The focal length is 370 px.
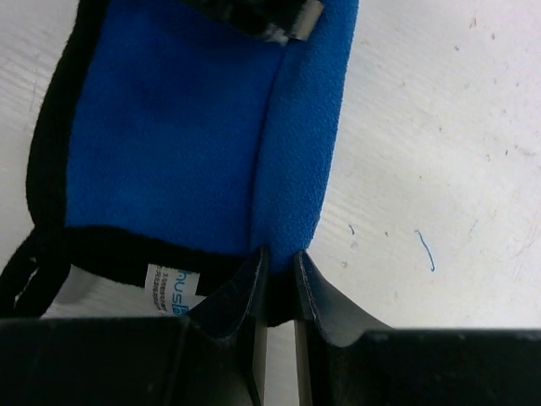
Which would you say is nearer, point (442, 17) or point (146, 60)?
point (146, 60)

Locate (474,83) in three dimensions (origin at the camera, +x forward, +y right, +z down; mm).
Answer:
(205, 117, -69)

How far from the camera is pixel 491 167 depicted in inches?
8.02

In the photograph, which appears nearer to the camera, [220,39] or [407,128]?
[220,39]

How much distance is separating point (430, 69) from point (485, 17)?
0.052 m

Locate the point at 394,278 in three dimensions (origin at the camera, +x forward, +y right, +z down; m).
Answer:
(0.186, 0.065, 0.039)

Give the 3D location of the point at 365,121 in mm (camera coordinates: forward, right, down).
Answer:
(189, 49, -42)

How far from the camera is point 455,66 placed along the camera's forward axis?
20.3 centimetres

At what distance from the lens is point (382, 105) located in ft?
0.628

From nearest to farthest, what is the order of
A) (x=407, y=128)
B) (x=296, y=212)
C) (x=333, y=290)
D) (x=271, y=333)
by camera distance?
(x=333, y=290) → (x=296, y=212) → (x=271, y=333) → (x=407, y=128)

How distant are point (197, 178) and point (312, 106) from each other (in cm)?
5.6

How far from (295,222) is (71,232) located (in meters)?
0.089

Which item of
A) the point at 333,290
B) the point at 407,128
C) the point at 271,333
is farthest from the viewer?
the point at 407,128

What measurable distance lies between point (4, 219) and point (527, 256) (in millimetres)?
265

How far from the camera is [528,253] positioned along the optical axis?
205 mm

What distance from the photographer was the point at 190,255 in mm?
151

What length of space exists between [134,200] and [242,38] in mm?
83

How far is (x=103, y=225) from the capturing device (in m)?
0.148

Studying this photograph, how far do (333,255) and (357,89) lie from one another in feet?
0.282

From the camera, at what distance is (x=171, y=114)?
15.6 centimetres

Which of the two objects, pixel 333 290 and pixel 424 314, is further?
pixel 424 314

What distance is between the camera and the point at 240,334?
0.069 m

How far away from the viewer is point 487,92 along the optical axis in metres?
0.207
